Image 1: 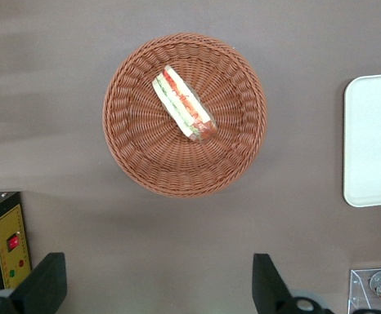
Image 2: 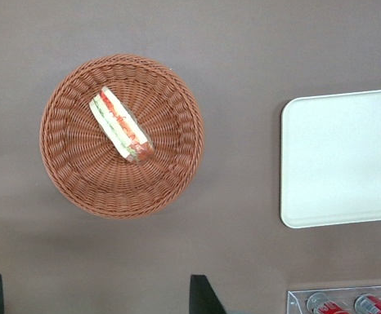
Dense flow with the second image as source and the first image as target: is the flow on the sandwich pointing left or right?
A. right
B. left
A
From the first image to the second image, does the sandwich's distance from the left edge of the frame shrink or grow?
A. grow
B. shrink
B
